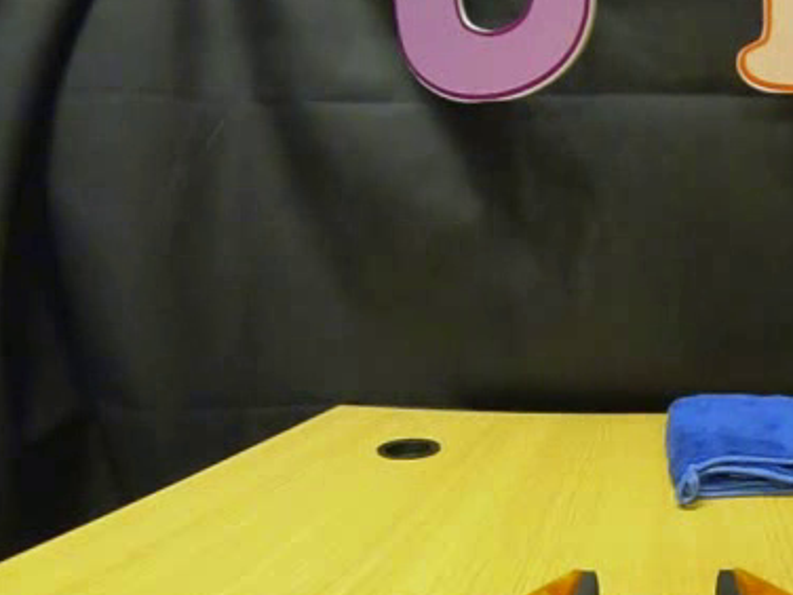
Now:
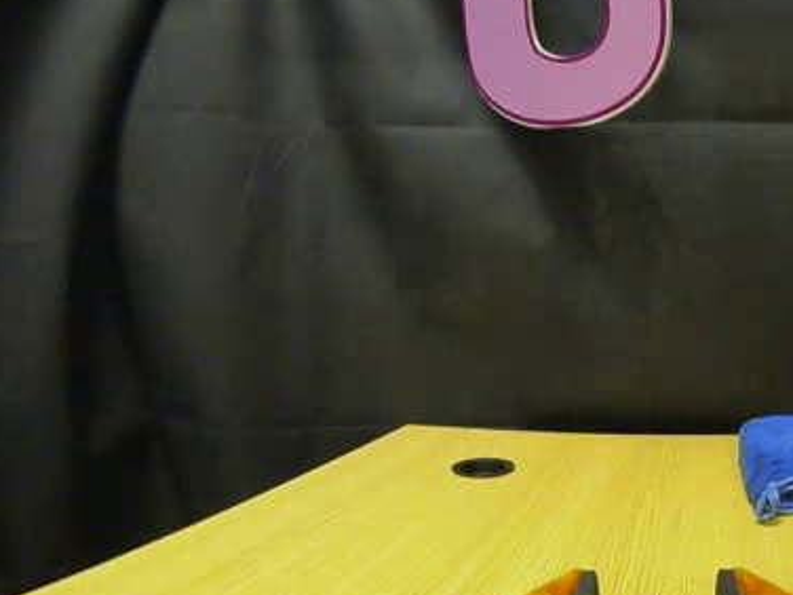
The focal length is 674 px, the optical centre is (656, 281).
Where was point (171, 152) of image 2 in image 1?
[104, 136]
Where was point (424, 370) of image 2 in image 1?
[354, 350]
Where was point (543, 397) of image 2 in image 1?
[472, 377]
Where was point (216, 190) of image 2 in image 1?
[147, 173]
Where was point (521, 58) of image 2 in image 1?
[449, 32]
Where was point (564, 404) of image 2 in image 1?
[493, 383]
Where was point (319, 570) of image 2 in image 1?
[237, 554]
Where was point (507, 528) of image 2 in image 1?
[429, 510]
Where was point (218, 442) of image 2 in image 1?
[151, 425]
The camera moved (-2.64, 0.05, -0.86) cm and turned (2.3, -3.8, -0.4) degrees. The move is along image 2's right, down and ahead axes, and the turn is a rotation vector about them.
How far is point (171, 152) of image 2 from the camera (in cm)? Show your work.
Same point in image 1: (104, 136)
Lens distortion: too large to triangulate
Estimated depth ≈ 52.8 cm
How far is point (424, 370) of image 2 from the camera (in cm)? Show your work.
Same point in image 1: (354, 350)
Lens distortion: too large to triangulate
Estimated depth ≈ 67.8 cm
